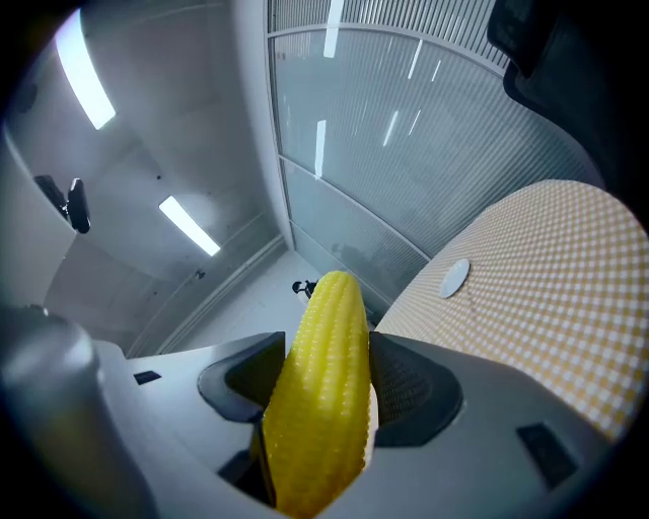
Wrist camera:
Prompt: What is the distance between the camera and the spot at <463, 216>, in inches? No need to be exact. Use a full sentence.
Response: From where the picture was taken, the spot at <463, 216> is about 26 in away.

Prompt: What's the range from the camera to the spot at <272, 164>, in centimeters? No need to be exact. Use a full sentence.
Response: The distance between the lens and the spot at <272, 164> is 158 cm.

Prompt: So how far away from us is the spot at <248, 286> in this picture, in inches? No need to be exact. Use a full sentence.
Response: In camera coordinates, the spot at <248, 286> has a depth of 125 in.

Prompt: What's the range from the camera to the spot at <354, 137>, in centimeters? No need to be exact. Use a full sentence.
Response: The spot at <354, 137> appears at a camera distance of 79 cm.

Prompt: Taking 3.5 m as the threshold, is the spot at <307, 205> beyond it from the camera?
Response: no

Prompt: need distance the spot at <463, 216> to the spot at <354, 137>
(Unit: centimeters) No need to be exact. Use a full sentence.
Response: The segment joining the spot at <463, 216> and the spot at <354, 137> has a length of 79 cm.

